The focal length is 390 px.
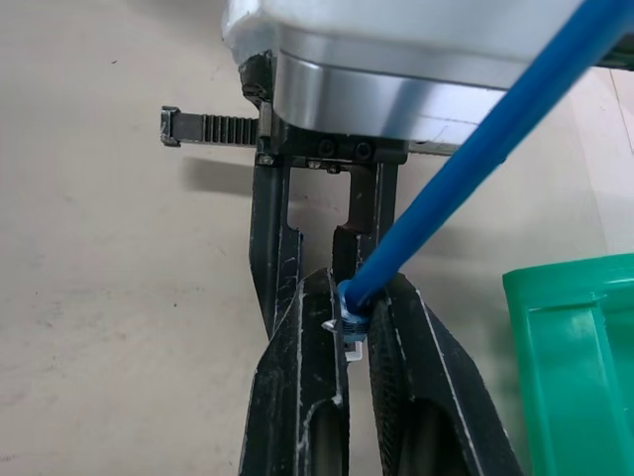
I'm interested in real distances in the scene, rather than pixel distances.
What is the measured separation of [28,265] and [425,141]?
122mm

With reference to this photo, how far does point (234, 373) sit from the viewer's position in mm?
127

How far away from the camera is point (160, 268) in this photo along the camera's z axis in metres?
0.13

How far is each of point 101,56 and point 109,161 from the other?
45 millimetres

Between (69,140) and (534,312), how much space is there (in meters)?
0.17

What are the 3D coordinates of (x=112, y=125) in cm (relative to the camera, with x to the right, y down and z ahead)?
(-7.2, -4.1, 14.0)

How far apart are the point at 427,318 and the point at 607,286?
0.08 metres

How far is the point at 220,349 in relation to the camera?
128mm

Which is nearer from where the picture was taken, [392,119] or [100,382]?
[392,119]

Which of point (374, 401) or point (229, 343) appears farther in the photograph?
point (229, 343)

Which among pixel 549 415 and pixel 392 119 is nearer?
pixel 392 119

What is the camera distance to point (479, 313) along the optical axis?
153 mm

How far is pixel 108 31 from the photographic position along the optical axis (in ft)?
0.49

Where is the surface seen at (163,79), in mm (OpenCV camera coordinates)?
(-58, -62, 150)

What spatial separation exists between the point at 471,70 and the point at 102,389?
12.7 cm

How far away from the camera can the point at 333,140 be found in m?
0.11

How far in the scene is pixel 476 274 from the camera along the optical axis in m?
0.16

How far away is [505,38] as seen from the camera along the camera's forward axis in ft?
0.22

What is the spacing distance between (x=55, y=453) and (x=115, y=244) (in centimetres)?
6.2

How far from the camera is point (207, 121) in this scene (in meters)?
0.12

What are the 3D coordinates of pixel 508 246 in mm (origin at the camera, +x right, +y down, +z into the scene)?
(83, 3, 167)
